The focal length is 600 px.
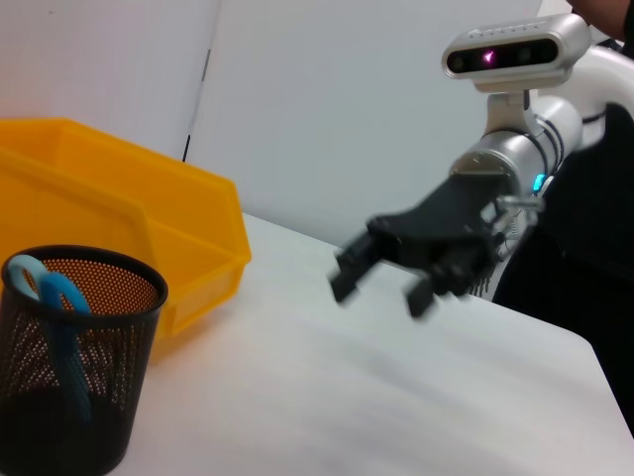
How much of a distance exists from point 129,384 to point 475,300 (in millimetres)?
566

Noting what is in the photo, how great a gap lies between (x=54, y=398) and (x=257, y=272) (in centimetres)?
38.1

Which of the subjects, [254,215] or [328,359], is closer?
[328,359]

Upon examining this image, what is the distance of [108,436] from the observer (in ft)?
1.075

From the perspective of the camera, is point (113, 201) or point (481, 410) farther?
point (481, 410)

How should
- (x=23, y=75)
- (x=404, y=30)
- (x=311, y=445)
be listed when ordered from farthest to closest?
(x=404, y=30), (x=23, y=75), (x=311, y=445)

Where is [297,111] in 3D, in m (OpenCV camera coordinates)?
(-0.017, -0.180, 0.842)

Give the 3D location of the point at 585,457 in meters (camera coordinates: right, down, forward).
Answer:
(0.227, 0.179, 0.502)

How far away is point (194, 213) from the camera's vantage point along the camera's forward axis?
0.541 metres

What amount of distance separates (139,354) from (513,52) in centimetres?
28.3

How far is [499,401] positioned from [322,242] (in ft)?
1.195

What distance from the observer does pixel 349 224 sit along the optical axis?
878 mm

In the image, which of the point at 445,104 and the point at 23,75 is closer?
the point at 23,75

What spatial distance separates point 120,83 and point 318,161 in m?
0.297

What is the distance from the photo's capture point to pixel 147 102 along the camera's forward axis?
0.737m

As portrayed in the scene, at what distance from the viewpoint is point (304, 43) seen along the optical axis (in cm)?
81.1

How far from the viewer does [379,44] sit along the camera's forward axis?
2.613 ft

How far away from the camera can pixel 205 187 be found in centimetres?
53.2

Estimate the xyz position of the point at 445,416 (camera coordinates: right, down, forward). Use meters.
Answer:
(0.111, 0.145, 0.500)

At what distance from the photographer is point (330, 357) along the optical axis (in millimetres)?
536

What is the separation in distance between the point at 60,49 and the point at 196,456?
0.392 m

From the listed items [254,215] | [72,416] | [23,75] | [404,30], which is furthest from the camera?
[254,215]

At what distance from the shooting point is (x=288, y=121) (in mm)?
849
